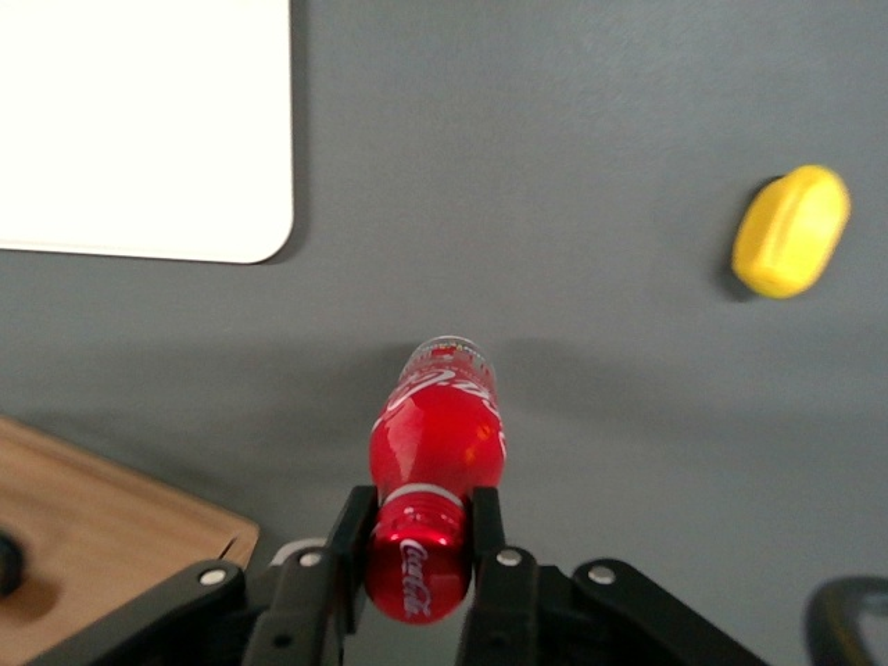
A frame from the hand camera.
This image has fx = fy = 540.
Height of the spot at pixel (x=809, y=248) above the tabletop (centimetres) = 4.6
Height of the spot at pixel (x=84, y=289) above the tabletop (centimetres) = 0.0
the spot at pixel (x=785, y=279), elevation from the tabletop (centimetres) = 4.3
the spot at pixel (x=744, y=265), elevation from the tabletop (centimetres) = 2.4
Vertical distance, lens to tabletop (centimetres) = 36.9
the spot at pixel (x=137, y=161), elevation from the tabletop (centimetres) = 0.0
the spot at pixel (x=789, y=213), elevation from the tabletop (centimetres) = 4.1
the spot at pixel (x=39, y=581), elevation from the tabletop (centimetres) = 11.6
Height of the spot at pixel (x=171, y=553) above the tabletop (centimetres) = 6.0
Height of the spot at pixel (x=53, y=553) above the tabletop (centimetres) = 9.6
